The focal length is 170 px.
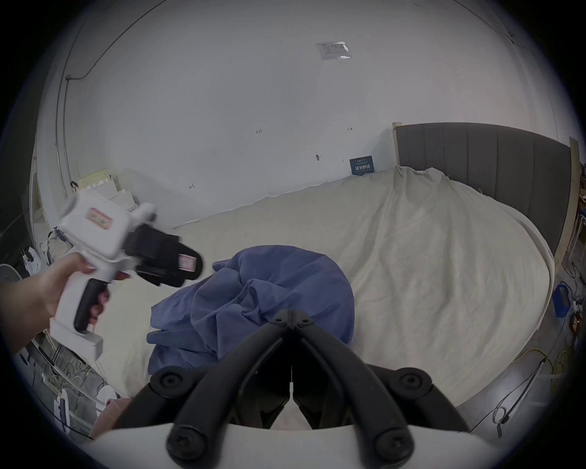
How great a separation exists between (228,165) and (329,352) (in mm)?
1284

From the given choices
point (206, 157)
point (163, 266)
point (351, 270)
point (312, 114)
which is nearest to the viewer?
point (163, 266)

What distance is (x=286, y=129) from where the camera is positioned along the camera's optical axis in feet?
3.351

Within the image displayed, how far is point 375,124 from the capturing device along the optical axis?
3.227ft

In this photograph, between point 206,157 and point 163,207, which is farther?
point 163,207

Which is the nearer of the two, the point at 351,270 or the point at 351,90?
the point at 351,270

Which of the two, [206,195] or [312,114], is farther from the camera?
[206,195]

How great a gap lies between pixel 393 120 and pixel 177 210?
1.862 metres

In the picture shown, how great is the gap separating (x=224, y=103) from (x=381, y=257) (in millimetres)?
1297

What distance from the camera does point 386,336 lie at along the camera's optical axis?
0.697 ft

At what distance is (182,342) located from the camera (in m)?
0.268

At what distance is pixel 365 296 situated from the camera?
0.289 metres

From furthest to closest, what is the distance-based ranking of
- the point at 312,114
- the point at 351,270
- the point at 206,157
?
the point at 206,157 > the point at 312,114 > the point at 351,270

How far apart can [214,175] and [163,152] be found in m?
0.532

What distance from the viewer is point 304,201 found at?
32.92 inches

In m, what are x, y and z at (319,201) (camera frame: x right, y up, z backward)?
(0.119, 0.151, -0.774)

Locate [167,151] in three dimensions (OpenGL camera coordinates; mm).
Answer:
(-1004, 660, -1038)

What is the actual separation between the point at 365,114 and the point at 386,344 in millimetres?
1309

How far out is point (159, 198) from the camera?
3.972 ft

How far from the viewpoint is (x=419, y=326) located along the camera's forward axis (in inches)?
7.96

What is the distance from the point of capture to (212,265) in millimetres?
507

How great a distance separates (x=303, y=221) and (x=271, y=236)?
13.1 centimetres

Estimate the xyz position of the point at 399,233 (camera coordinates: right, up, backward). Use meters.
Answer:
(0.286, 0.004, -0.408)
